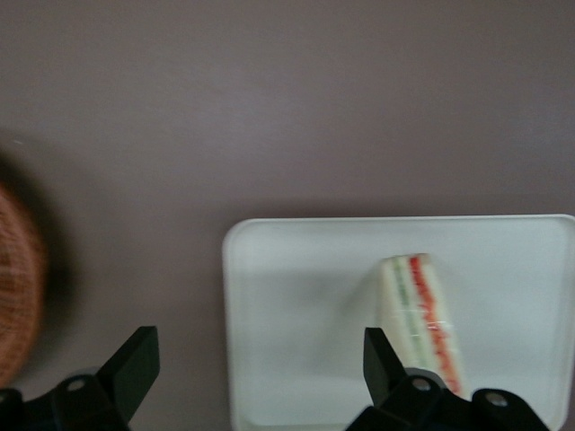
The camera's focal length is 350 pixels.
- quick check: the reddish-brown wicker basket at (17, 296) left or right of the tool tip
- I'd say left.
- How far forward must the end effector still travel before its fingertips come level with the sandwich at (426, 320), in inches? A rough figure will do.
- Around 5 in forward.
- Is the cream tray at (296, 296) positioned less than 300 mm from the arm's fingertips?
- Yep
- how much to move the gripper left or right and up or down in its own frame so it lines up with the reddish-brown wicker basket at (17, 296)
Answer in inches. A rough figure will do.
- To center the reddish-brown wicker basket at (17, 296) on the tool axis, the gripper moves 10 in left and 2 in down.
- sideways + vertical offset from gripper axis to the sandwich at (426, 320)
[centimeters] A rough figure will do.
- The sideways and vertical offset from the gripper's axis to the sandwich at (426, 320) is 13 cm right and 5 cm down.
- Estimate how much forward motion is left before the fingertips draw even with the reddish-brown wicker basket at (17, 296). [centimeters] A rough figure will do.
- 18 cm.
